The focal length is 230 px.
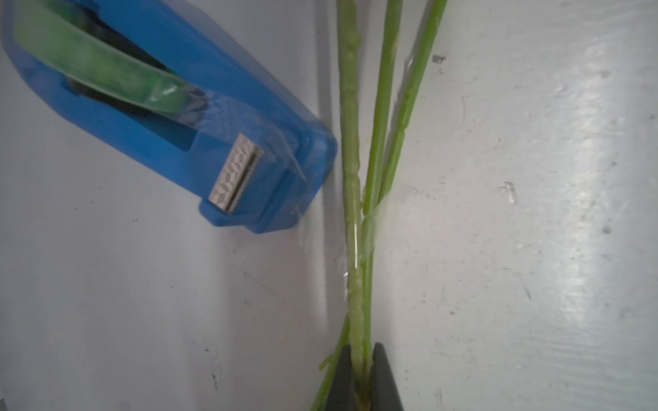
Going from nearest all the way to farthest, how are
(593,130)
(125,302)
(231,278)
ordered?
(593,130) < (231,278) < (125,302)

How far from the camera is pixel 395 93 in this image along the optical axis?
0.313 feet

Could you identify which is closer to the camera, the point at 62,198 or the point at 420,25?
the point at 420,25

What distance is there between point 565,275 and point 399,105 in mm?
90

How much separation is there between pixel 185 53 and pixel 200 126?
0.02 m

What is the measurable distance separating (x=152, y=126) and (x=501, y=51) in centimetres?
12.8

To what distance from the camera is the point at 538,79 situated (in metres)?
0.08

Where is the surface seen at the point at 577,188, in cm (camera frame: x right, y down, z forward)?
(9.0, -0.6, 8.1)

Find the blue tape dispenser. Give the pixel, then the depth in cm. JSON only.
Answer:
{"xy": [197, 114], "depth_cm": 7.9}

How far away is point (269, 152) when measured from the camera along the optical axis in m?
0.08

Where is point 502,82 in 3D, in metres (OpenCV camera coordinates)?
(0.065, -0.043, 0.086)

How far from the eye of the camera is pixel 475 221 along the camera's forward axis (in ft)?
0.31

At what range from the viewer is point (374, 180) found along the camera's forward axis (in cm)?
9.7

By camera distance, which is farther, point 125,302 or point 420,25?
point 125,302

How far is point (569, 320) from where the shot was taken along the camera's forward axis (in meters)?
0.09

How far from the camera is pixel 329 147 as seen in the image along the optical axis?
9.3 cm

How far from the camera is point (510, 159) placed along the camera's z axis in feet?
0.29

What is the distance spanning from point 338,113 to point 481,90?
56 millimetres
